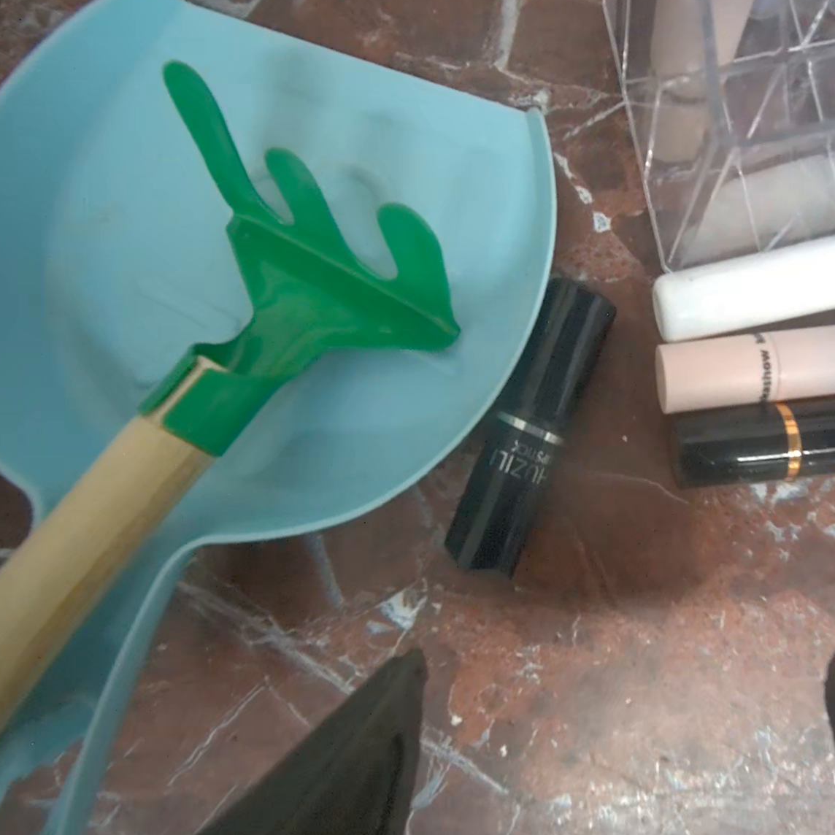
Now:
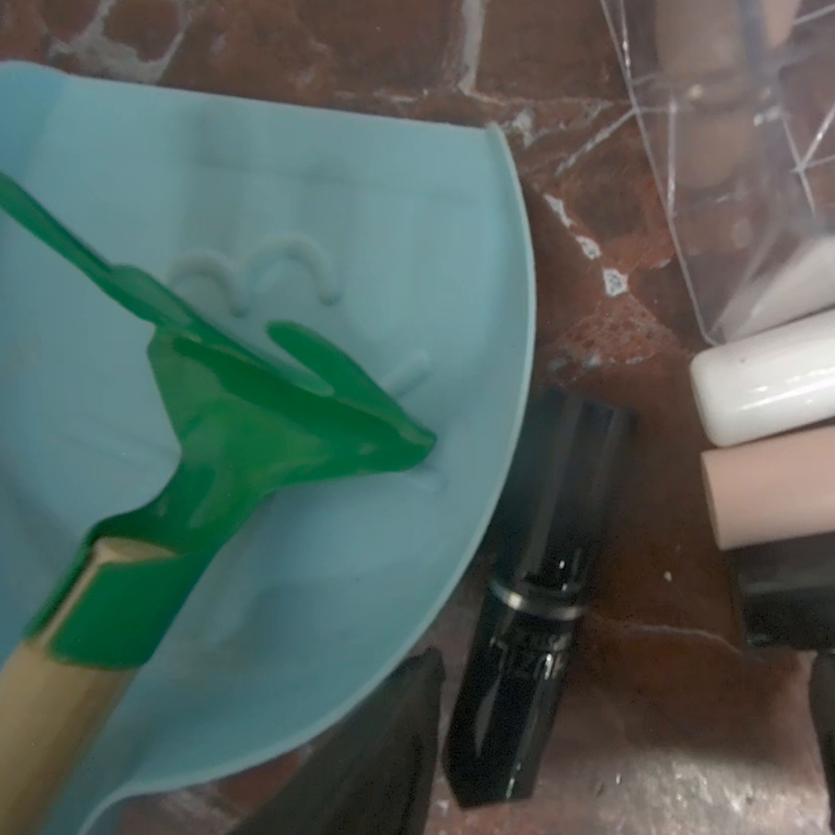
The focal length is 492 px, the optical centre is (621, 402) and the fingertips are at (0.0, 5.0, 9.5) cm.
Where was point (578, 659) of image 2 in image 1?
[553, 491]
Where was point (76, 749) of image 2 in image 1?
[167, 506]
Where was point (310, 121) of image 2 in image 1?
[381, 76]
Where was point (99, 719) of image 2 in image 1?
[185, 487]
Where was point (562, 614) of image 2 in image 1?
[549, 439]
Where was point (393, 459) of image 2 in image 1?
[426, 341]
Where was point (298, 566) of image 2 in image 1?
[330, 419]
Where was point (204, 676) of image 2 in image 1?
[246, 490]
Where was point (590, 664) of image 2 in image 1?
[561, 499]
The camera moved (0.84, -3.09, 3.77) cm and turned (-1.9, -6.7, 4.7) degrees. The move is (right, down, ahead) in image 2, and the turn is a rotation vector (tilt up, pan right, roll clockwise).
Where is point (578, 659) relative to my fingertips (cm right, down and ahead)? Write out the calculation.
In image 1: (553, 491)
Lens distortion: small
Corrected for the turn = (553, 491) rotated by (1.9, 6.7, -4.7) degrees = (618, 476)
Shift in y = 476 - 659 = -183 px
Pixels from centre = 476 - 402 = 74 px
Depth = (focal length * move down - pixels from centre * move ahead) / shift = (492 * (-3.09) - 74 * 3.77) / (-183) = (-1520.28 - 278.98) / (-183) = -1799.26 / (-183) = 9.8 cm
Right of the camera ≈ -0.9 cm
Down from the camera ≈ 4.8 cm
Offset = (right, down, depth) - fingertips = (-0.9, 4.8, 9.8) - (0.0, 5.0, 9.5) = (-0.9, -0.2, 0.3) cm
If I closed now, would that point be between the fingertips? yes
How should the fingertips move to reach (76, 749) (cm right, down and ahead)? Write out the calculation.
In image 1: (167, 506)
Lens distortion: small
Corrected for the turn = (167, 506) rotated by (1.9, 6.7, -4.7) degrees = (274, 511)
Shift in y = 511 - 749 = -238 px
Pixels from centre = 511 - 402 = 109 px
Depth = (focal length * move down - pixels from centre * move ahead) / shift = (492 * (-3.09) - 109 * 3.77) / (-238) = (-1520.28 - 410.93) / (-238) = -1931.21 / (-238) = 8.1 cm
Right of the camera ≈ -9.0 cm
Down from the camera ≈ 5.4 cm
Offset = (right, down, depth) - fingertips = (-9.0, 5.4, 8.1) - (0.0, 5.0, 9.5) = (-9.0, 0.4, -1.4) cm
If I closed now, would that point be between the fingertips? no
